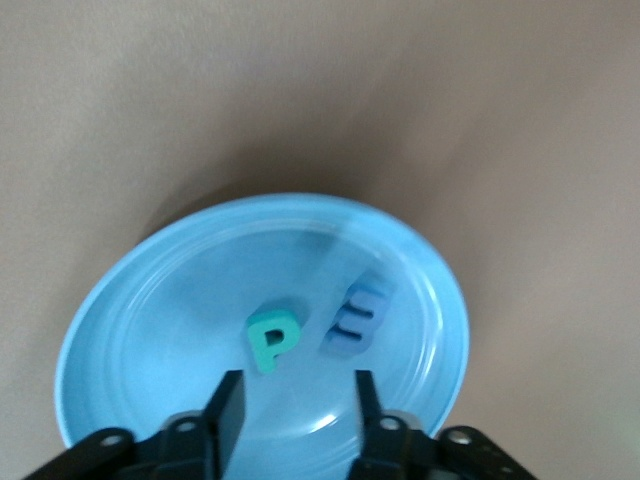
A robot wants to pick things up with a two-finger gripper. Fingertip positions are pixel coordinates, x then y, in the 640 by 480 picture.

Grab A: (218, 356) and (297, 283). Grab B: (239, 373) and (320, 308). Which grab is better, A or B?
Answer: B

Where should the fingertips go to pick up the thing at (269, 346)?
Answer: [[268, 280], [278, 393]]

